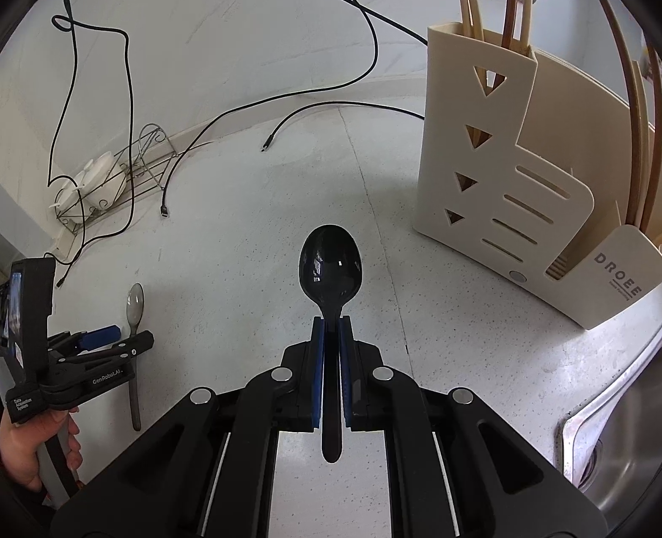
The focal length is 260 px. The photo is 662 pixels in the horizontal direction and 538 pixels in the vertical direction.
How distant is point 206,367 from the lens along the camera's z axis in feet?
0.644

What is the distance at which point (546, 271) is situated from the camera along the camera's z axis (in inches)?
5.76

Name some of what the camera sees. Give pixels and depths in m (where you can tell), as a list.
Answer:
- cream utensil holder [500,197]: 0.134 m
- steel sink [618,437]
- black spoon [331,264]: 0.130 m

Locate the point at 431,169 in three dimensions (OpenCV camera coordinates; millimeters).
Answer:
(68, -66, 158)

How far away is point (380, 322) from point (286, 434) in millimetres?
112

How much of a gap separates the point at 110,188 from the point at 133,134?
0.108 meters

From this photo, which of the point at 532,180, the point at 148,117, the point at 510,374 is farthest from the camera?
the point at 148,117

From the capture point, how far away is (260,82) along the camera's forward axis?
31.3cm

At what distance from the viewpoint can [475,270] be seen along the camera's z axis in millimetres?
198

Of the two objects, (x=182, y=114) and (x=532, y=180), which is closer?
(x=532, y=180)

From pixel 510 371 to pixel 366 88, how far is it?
1.371 ft

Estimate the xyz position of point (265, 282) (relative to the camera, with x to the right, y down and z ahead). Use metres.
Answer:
(-0.059, 0.012, 0.227)

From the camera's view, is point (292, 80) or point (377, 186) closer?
point (377, 186)

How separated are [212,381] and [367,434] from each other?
131 mm

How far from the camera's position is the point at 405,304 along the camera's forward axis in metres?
0.196

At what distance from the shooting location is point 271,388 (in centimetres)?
7.3

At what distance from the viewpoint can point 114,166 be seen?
12.42 inches

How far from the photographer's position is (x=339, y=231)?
0.435ft
